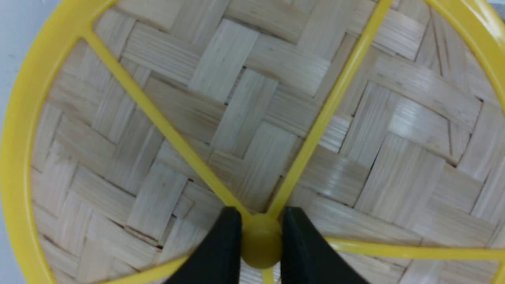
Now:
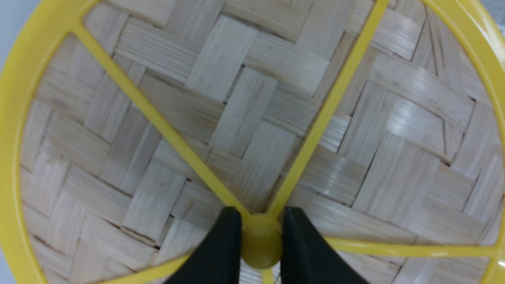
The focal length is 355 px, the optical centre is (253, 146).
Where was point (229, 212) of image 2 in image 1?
on the gripper
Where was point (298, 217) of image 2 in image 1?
on the gripper
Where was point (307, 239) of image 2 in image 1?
on the gripper
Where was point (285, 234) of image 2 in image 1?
on the gripper
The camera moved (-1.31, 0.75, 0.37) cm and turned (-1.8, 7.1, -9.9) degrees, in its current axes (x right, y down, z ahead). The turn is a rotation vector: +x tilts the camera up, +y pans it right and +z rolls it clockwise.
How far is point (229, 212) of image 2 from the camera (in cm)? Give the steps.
In image 1: it moves with the camera, so can't triangulate
Estimated depth ≈ 11.0 cm
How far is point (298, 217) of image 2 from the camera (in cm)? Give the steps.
In image 1: it moves with the camera, so can't triangulate
Estimated depth ≈ 10.6 cm
